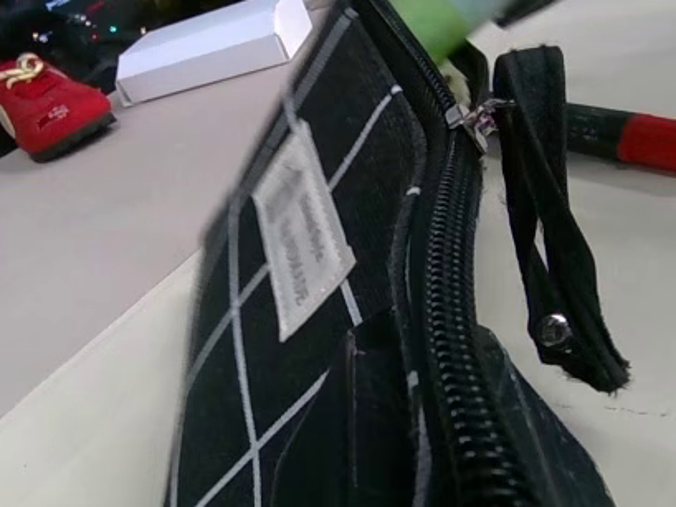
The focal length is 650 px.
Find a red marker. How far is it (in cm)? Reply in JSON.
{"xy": [648, 144], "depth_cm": 23.6}
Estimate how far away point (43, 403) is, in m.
0.248
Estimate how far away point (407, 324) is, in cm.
8.3
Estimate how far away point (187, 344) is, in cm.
24.8
